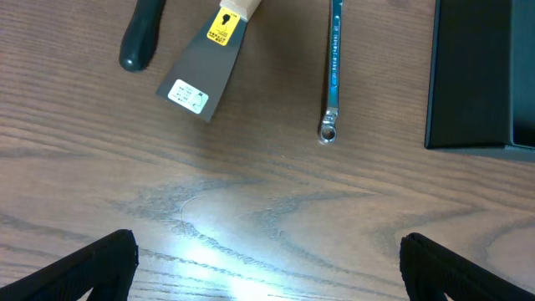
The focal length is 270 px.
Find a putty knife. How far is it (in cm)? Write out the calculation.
Location: (192, 87)
Endpoints: (193, 39), (235, 61)
Size in pixels = √((235 - 193)² + (61 - 39)²) = 47 px
True size ≈ 4.0 cm
Distance from the camera = focal length × true size / size in pixels = 270 × 4.0 / 47 = 23.0 cm
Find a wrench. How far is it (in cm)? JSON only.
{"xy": [328, 134], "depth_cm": 24.3}
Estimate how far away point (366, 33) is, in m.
0.253
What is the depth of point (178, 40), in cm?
23.4
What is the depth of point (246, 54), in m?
0.240
